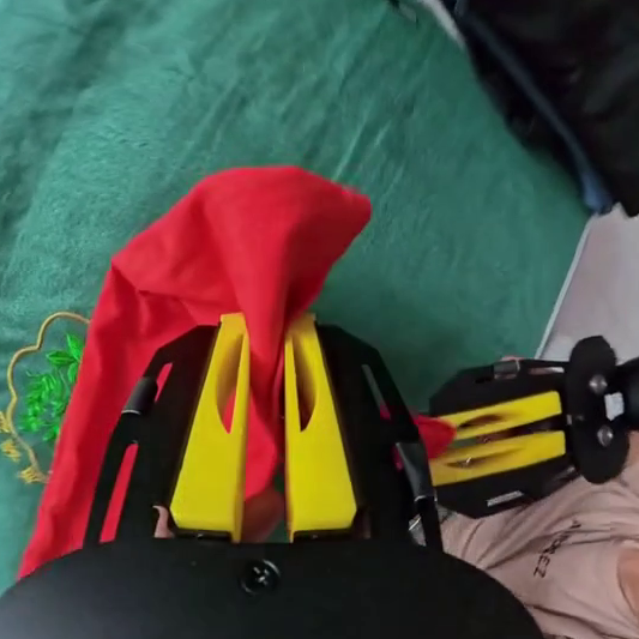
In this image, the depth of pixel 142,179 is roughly 0.29 metres.
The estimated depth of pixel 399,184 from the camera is 0.37 metres.
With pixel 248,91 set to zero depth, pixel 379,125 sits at 0.06 metres.
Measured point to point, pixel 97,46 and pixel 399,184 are 0.38 metres apart.
